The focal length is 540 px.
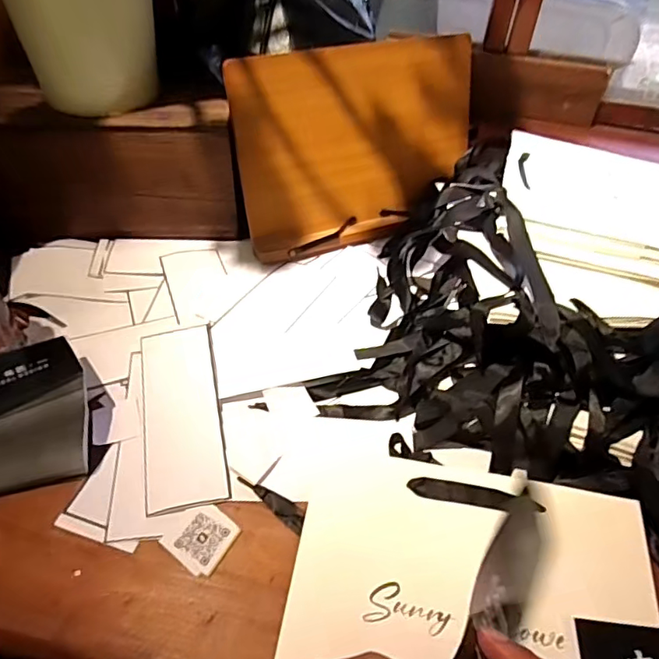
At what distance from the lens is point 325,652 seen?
1.264 ft

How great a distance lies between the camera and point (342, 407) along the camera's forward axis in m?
0.531

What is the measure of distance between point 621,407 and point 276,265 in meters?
0.410

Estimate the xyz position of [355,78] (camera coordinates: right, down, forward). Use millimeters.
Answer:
(32, -304, 654)

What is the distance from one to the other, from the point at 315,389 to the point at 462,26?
73.8 centimetres

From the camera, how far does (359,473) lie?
481 mm

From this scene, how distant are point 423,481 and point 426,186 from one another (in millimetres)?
429

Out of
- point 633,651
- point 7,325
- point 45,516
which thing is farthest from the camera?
point 7,325

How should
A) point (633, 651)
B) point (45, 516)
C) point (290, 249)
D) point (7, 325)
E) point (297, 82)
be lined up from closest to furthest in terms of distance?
point (633, 651)
point (45, 516)
point (7, 325)
point (297, 82)
point (290, 249)

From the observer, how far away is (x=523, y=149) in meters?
0.707

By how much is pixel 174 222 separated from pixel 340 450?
37.6 centimetres

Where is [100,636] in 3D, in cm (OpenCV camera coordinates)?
(-16.9, 22.6, 39.8)

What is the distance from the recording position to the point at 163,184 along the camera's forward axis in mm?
660

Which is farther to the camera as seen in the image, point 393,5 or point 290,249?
point 393,5

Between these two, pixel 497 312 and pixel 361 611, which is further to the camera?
pixel 497 312

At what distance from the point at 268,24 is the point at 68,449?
0.533 metres

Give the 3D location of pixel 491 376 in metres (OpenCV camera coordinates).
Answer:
(0.149, 0.043, 0.497)

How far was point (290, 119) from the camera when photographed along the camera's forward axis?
25.00 inches

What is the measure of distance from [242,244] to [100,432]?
0.307 meters

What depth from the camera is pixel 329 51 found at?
0.635 meters

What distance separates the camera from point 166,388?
54.3 centimetres

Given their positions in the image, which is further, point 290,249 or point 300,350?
point 290,249

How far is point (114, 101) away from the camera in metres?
0.612
